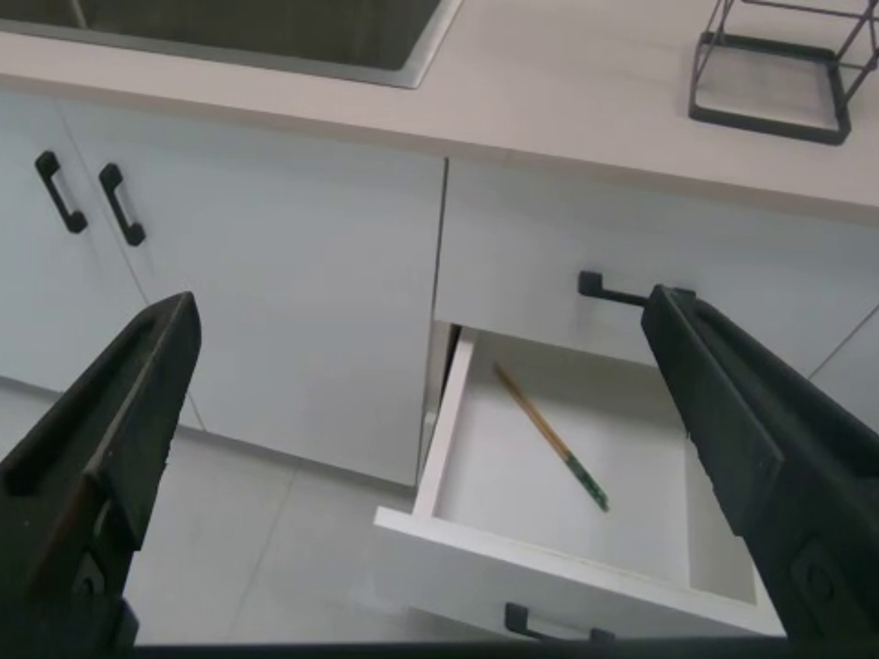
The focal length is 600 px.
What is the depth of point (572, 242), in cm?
53.8
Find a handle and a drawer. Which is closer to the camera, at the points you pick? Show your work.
Handle: pixel (112, 174), depth ≈ 61.2 cm
Drawer: pixel (795, 273), depth ≈ 49.9 cm
Compare the depths: 49.9 < 61.2
Closer: drawer
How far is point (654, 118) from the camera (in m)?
0.51
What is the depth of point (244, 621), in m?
0.98
